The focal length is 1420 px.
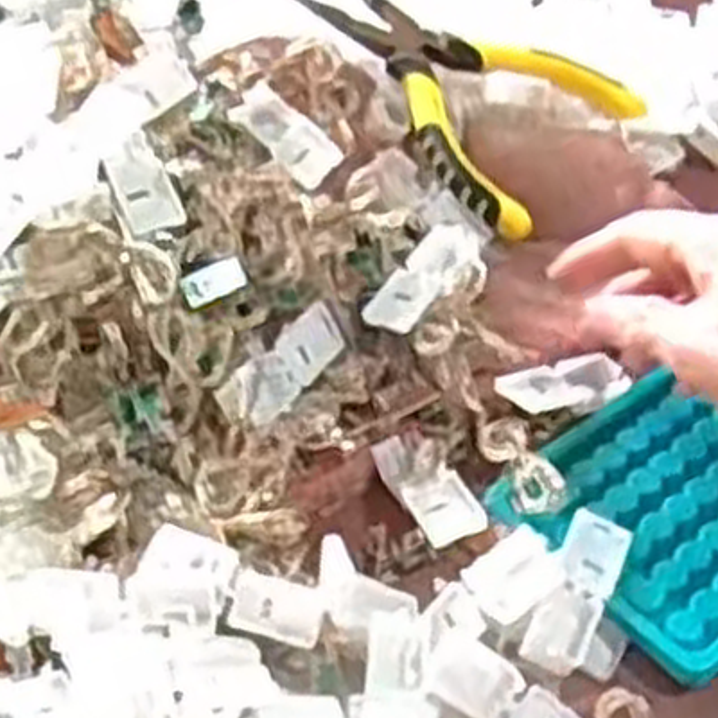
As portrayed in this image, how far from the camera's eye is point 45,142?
20.02 inches

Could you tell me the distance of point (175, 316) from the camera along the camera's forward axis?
471 millimetres

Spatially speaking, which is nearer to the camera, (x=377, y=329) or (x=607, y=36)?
(x=377, y=329)

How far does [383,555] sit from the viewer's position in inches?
18.20

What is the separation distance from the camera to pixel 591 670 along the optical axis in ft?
1.43

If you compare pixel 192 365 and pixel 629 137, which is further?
pixel 629 137

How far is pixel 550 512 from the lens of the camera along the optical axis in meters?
0.46

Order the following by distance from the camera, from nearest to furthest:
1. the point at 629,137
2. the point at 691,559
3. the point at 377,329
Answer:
1. the point at 691,559
2. the point at 377,329
3. the point at 629,137

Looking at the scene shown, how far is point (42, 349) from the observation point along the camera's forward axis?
0.48 meters

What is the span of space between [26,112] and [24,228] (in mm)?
48

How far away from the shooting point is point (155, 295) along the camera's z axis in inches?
18.56

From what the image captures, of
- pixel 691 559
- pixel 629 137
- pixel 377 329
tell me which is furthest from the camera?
pixel 629 137

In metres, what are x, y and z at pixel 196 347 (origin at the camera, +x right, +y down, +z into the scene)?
(-0.053, -0.004, 0.472)

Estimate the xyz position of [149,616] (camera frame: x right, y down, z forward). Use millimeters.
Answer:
(-61, 76, 421)

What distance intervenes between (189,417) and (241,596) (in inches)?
2.91

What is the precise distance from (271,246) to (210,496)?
100 millimetres

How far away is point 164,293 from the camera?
47.1 centimetres

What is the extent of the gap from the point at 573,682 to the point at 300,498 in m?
0.11

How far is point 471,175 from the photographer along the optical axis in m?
0.57

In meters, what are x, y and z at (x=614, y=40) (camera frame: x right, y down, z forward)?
(0.119, -0.148, 0.654)

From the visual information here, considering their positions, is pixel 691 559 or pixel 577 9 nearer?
pixel 691 559

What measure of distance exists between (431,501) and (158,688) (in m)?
0.11

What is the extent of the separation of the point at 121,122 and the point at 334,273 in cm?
9.4
